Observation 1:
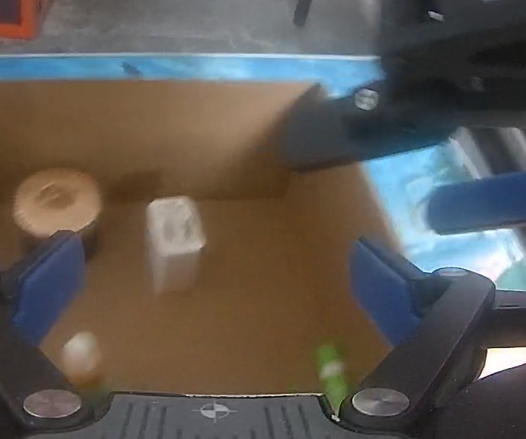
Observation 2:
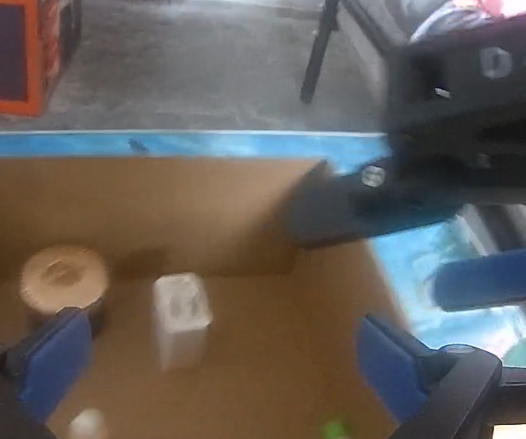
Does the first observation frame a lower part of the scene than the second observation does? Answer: Yes.
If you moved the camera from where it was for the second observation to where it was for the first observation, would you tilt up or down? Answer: Down.
